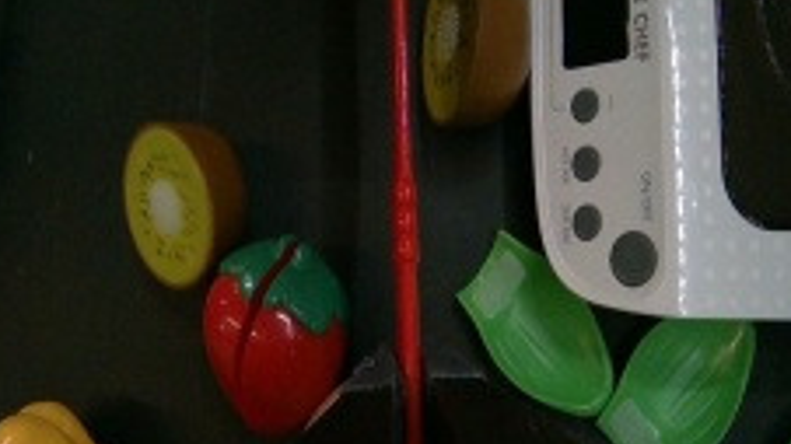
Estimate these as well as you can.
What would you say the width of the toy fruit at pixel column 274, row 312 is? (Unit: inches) 2 in.
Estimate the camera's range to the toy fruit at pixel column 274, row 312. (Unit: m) 0.17 m.
